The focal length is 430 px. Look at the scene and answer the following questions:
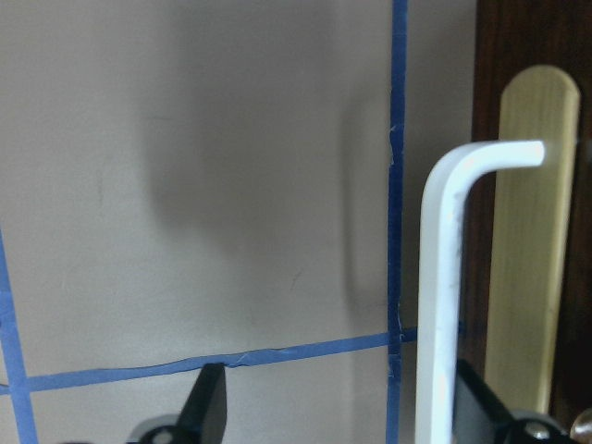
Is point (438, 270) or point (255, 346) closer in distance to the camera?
point (438, 270)

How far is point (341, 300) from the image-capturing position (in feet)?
0.959

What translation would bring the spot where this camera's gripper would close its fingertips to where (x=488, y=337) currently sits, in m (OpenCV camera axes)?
(0.070, -0.008, 0.025)

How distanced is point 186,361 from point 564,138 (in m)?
0.240

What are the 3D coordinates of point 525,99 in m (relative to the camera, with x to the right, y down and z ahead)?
(0.089, -0.049, 0.168)

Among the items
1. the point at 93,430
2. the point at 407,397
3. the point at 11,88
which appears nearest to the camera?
the point at 11,88

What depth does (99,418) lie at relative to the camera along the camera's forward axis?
0.272m

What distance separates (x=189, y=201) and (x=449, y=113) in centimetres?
17.7

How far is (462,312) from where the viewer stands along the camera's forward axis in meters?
0.215

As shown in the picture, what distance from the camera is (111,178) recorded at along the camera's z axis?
0.245 m

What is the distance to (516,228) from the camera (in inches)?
6.70

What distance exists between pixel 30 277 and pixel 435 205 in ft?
0.745

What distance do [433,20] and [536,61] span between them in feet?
0.381

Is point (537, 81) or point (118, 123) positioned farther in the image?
point (118, 123)

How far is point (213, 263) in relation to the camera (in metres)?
0.268

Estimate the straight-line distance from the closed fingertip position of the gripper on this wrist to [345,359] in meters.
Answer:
0.148

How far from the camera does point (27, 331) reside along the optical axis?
0.827 feet

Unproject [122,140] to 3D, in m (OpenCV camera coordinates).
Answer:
(-0.099, -0.047, 0.242)

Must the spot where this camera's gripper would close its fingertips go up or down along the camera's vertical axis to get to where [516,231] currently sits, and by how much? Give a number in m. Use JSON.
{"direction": "up", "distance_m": 0.054}

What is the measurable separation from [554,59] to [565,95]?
2.0 centimetres

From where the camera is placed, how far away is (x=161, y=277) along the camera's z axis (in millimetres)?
263

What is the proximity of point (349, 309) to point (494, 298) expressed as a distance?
0.126 metres

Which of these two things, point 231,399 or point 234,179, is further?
point 231,399

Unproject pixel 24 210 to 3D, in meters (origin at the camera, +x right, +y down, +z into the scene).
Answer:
(-0.153, -0.007, 0.239)

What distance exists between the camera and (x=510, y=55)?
0.191 meters

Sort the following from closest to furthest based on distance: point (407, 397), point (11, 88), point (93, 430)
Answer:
point (11, 88)
point (93, 430)
point (407, 397)

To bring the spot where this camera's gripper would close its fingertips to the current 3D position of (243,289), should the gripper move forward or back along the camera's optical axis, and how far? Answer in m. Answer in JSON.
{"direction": "forward", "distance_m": 0.116}
